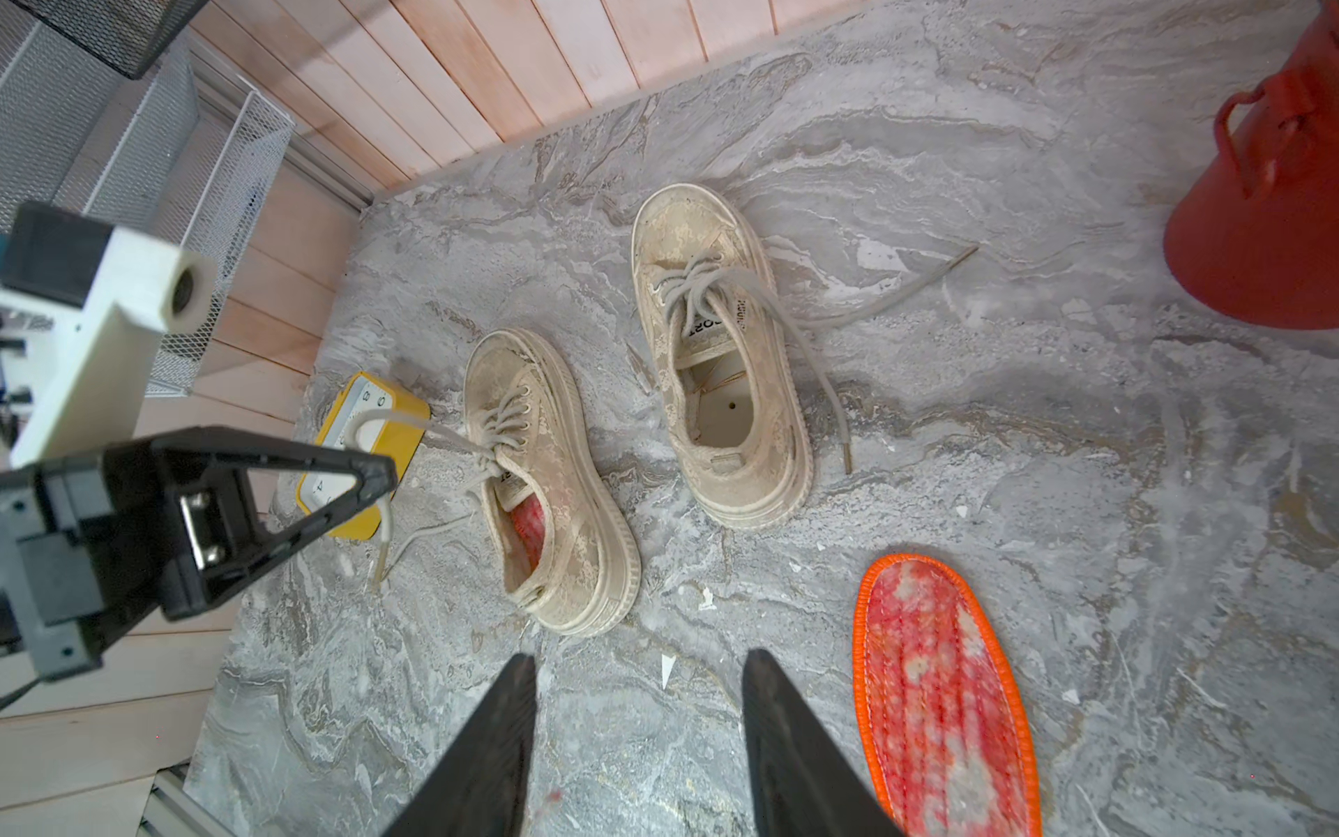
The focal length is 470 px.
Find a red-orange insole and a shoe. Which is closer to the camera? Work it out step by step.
Red-orange insole: pixel (941, 716), depth ~ 23.6 cm
Shoe: pixel (565, 545), depth ~ 29.7 cm
Comparison: 23.6 < 29.7
Answer: red-orange insole
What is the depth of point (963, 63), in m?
0.34
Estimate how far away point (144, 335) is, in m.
0.18
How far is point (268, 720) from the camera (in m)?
0.48
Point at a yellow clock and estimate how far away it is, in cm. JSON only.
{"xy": [369, 393], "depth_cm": 50.5}
